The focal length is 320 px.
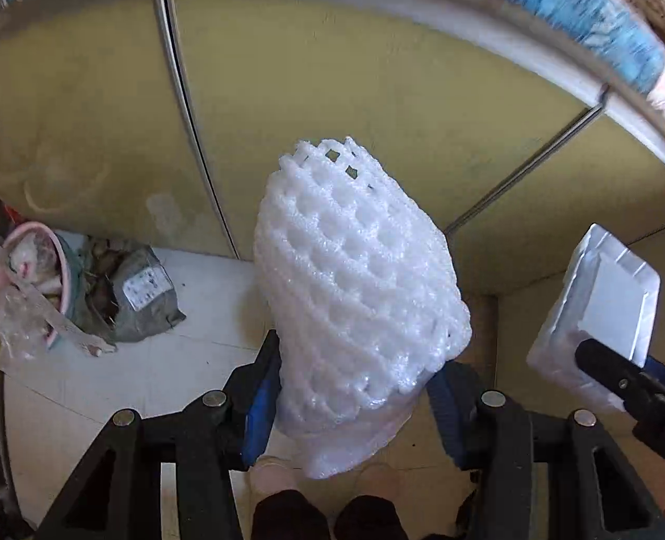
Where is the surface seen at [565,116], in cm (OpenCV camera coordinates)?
(19.0, -12.5, 19.0)

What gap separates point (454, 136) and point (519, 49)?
4.42 inches

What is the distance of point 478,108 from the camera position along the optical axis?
8.36 inches

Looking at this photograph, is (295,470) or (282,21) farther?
(295,470)

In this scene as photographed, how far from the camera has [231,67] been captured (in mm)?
200

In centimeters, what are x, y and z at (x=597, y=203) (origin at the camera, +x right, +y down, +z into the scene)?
(33.0, -8.0, 29.4)

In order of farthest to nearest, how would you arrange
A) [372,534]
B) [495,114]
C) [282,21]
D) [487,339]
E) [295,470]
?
[487,339]
[295,470]
[372,534]
[495,114]
[282,21]

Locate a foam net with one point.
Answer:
(354, 286)

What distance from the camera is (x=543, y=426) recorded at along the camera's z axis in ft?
0.21

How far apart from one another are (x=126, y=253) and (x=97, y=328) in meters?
0.19

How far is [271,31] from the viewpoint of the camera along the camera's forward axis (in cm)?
16.8

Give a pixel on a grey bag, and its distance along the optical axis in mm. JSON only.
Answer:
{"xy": [143, 294], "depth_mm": 618}

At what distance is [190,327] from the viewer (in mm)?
672

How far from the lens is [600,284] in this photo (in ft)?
0.45

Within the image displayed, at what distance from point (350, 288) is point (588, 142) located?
0.28 meters

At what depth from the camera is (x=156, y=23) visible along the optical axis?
152 mm

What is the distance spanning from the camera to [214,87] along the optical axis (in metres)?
0.22

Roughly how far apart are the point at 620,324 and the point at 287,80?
27.8 cm

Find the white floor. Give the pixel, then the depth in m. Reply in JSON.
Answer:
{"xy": [161, 370], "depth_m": 0.634}

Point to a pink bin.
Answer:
[49, 265]

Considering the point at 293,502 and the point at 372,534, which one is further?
the point at 293,502
